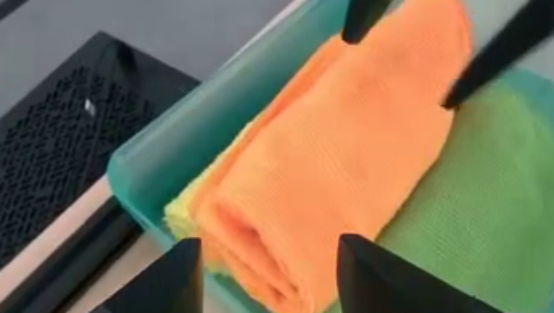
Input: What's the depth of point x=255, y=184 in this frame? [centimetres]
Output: approx. 20.3 centimetres
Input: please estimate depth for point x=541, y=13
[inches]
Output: approx. 6.1 inches
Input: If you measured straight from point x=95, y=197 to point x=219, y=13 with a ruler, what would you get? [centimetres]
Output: approx. 140.9 centimetres
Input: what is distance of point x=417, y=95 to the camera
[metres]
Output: approx. 0.236 metres
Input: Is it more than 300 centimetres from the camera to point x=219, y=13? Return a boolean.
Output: false
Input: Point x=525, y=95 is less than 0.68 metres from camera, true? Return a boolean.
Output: true
